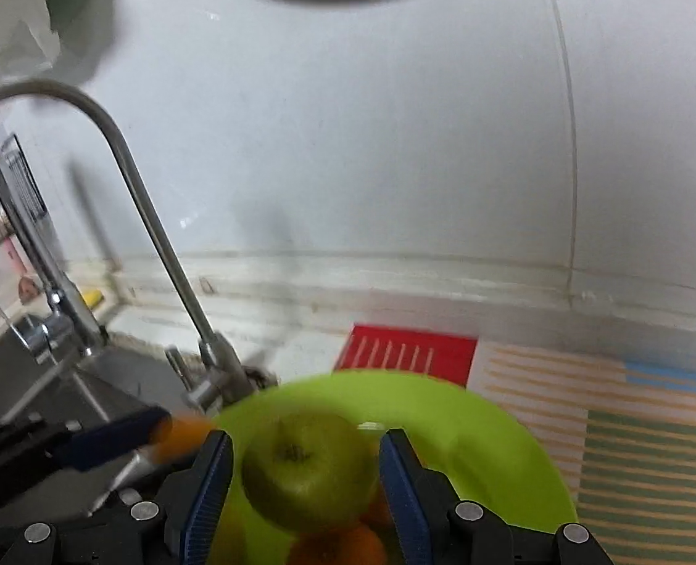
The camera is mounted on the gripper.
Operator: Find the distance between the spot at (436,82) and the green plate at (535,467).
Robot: Somewhere around 19.6 cm.
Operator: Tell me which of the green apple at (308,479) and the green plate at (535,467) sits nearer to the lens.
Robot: Pretty sure it's the green apple.
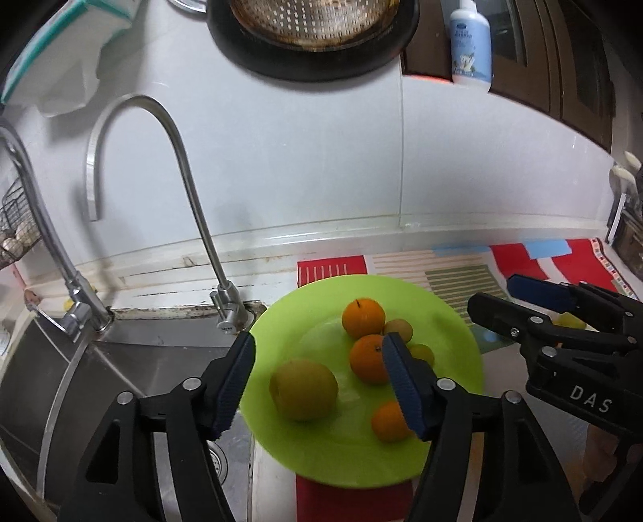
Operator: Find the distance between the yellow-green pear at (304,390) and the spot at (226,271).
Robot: Somewhere around 23.1 cm.
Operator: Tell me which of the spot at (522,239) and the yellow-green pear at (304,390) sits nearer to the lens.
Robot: Pretty sure it's the yellow-green pear at (304,390).
